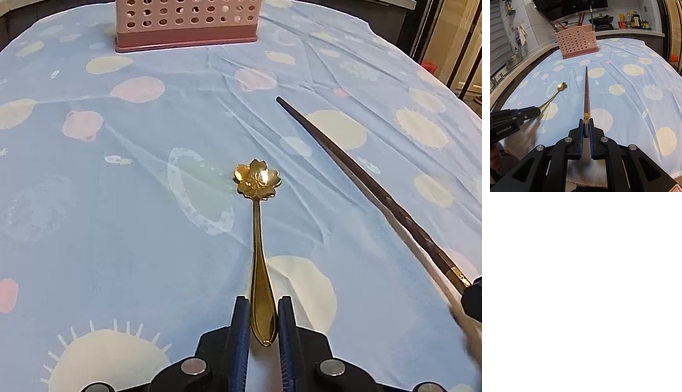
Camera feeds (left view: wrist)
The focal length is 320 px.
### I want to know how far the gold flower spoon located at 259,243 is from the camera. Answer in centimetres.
Somewhere near 16.3 centimetres.

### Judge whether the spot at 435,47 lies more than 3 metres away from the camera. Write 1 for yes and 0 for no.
0

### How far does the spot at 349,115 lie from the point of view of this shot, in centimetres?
It's about 27.1 centimetres away.

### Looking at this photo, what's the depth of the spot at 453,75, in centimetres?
92.7 centimetres.

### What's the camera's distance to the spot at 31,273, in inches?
Close to 5.3 inches.

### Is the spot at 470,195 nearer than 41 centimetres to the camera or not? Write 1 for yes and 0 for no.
1

